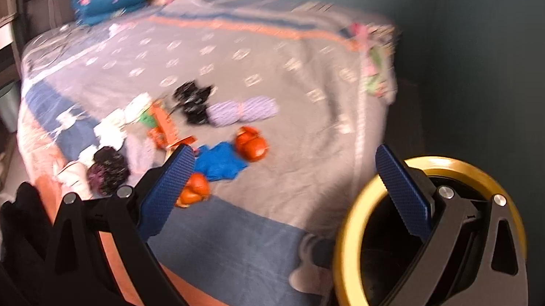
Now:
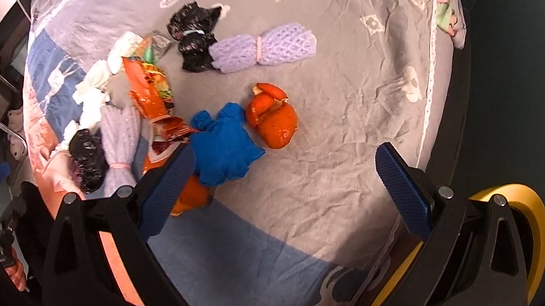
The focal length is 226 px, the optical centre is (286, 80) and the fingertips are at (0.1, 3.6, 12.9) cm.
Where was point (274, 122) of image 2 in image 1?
[253, 146]
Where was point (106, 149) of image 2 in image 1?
[129, 161]
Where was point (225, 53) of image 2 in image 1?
[217, 112]
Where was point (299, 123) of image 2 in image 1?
[268, 149]
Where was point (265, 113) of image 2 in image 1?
[247, 142]
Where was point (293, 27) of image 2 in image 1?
[262, 98]
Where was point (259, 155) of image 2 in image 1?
[244, 167]
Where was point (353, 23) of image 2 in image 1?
[302, 96]
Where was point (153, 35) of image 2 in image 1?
[162, 100]
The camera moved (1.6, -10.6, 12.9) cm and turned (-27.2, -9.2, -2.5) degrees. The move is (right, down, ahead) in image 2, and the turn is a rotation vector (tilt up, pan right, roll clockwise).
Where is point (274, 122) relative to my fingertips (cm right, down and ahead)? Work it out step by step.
Same point in image 1: (253, 146)
Lens distortion: small
Corrected for the turn = (253, 146) rotated by (27.2, 9.2, 2.5) degrees = (290, 35)
Disparity in y = 35 - 122 = -87 px
Pixels from centre = 35 - 80 = -45 px
Depth = (focal length · move down - pixels from centre · move ahead) / disparity = (226 · (-10.6) - (-45) · 12.9) / (-87) = (-2395.6 - (-580.5)) / (-87) = -1815.1 / (-87) = 20.9 cm
Right of the camera = (x - centre x) · depth / focal length = (274 - 286) · 20.9 / 226 = -1.1 cm
Down from the camera = (y - centre y) · depth / focal length = (122 - 80) · 20.9 / 226 = 3.9 cm
Offset = (right, down, depth) - fingertips = (-1.1, 3.9, 20.9) - (0.1, 3.6, 12.9) = (-1.2, 0.3, 8.0) cm
Between the fingers? no
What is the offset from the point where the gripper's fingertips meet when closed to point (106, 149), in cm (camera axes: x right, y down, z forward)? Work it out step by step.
Same point in image 1: (129, 161)
Lens distortion: large, but it has little effect on this depth
Corrected for the turn = (129, 161) rotated by (27.2, 9.2, 2.5) degrees = (182, 43)
Disparity in y = 43 - 149 = -106 px
Pixels from centre = 43 - 80 = -37 px
Depth = (focal length · move down - pixels from centre · move ahead) / disparity = (226 · (-10.6) - (-37) · 12.9) / (-106) = (-2395.6 - (-477.3)) / (-106) = -1918.3 / (-106) = 18.1 cm
Right of the camera ≈ -19.9 cm
Down from the camera ≈ 7.7 cm
Offset = (right, down, depth) - fingertips = (-19.9, 7.7, 18.1) - (0.1, 3.6, 12.9) = (-20.0, 4.1, 5.2) cm
Between the fingers? no
